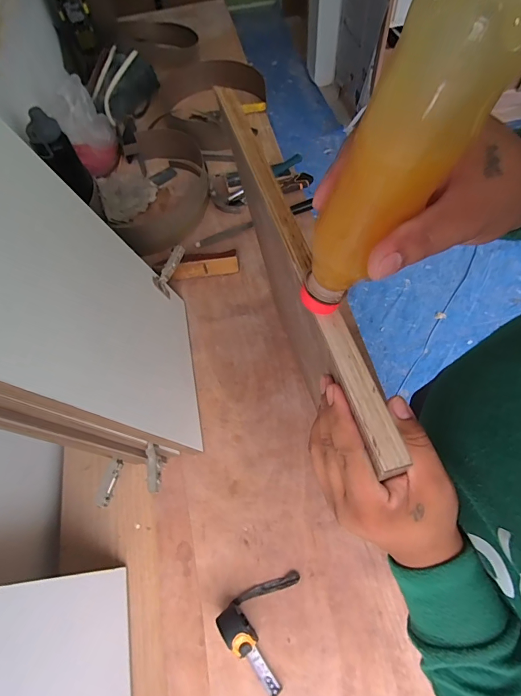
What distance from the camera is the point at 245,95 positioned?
1.166 meters

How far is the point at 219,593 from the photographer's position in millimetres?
577

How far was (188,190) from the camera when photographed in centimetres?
101.7

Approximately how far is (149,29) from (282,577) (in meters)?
1.710

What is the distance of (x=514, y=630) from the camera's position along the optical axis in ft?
0.811

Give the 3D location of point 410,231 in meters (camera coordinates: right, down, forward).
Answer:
(0.079, -0.061, 0.196)

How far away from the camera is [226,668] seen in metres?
0.535

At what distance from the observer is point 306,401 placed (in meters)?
0.712

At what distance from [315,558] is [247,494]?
14.7 centimetres

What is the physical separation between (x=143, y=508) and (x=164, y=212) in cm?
72.5

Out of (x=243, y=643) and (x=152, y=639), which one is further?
(x=152, y=639)

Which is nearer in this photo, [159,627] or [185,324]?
[159,627]

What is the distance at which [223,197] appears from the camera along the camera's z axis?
3.187ft

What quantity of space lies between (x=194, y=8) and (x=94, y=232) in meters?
1.522

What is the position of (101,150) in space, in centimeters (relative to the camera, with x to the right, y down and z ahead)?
(-43.0, -53.3, 101.5)

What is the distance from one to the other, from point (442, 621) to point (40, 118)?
103.7 centimetres

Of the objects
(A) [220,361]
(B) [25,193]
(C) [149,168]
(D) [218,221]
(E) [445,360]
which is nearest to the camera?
(B) [25,193]

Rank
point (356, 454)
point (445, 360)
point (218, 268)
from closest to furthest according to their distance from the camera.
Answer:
point (356, 454), point (218, 268), point (445, 360)

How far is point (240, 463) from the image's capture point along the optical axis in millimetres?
670

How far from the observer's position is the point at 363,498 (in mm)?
240

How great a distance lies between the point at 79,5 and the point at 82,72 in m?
0.167

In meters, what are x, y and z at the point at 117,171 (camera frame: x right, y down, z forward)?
(-0.403, -0.497, 1.056)
